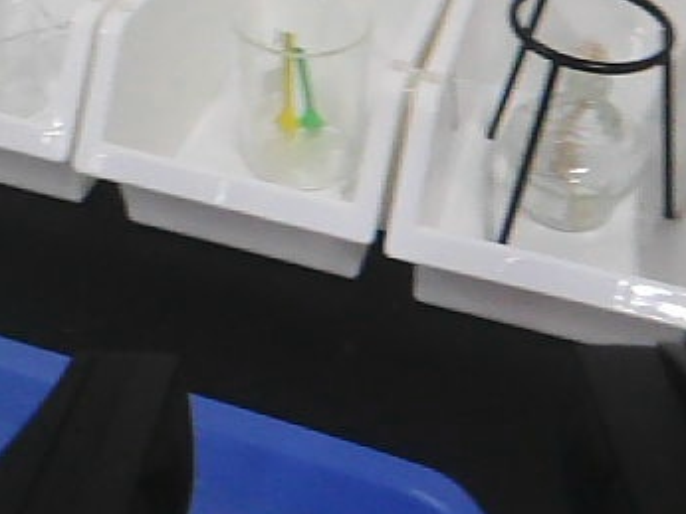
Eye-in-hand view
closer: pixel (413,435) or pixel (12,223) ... pixel (413,435)
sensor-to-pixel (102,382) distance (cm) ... 11.0
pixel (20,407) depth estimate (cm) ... 44.2
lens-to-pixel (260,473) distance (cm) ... 41.7
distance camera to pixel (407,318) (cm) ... 50.3
